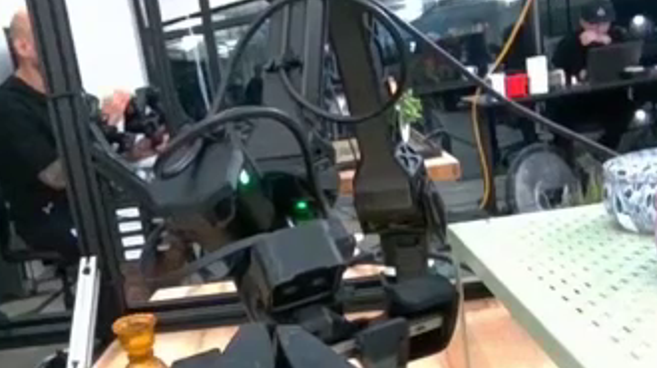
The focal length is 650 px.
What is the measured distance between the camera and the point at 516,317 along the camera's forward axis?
31.6cm

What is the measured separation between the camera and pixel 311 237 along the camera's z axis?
397 mm

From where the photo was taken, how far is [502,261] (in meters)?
0.37

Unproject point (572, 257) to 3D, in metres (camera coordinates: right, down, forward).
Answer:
(0.127, 0.040, 0.365)

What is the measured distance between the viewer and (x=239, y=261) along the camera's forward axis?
41.8 cm

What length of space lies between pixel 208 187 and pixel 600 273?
22.0 cm

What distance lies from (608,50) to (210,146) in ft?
11.68

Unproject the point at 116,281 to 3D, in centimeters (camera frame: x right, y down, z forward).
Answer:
(-25.2, 11.5, 74.0)

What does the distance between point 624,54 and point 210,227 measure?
11.825 feet

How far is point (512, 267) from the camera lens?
1.169 feet

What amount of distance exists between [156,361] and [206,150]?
23.4 cm

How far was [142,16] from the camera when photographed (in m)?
3.59

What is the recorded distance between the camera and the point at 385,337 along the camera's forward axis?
1.268 ft

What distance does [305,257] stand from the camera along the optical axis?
391 millimetres

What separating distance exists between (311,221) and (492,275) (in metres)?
0.11

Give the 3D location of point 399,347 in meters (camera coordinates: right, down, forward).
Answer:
(0.041, 0.098, 0.392)

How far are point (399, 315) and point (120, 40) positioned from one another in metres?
3.44

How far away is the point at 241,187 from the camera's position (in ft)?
1.34
